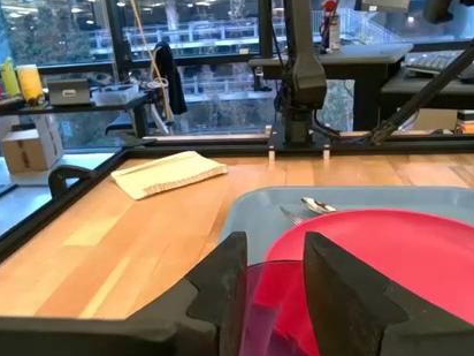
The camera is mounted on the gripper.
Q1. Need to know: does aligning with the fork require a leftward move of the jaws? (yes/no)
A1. No

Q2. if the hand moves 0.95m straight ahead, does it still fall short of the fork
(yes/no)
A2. No

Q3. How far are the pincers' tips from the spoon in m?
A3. The distance from the fingertips to the spoon is 0.44m.

